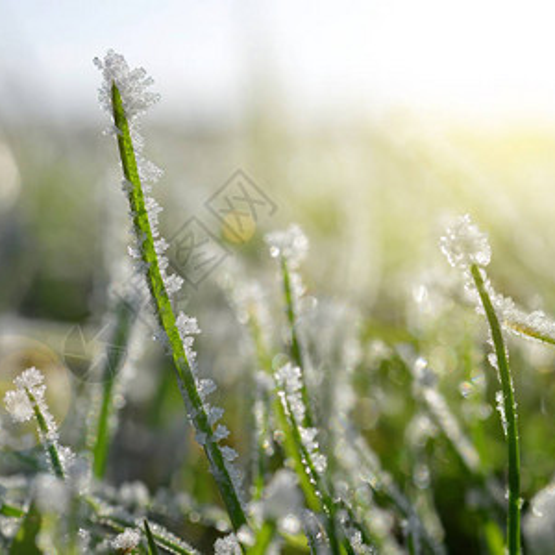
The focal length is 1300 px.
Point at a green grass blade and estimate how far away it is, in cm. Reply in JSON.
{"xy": [110, 383], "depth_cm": 20.7}
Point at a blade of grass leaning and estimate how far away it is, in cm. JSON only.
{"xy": [156, 271], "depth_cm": 15.9}
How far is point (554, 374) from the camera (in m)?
0.26
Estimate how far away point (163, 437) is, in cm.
27.3
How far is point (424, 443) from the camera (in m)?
0.22
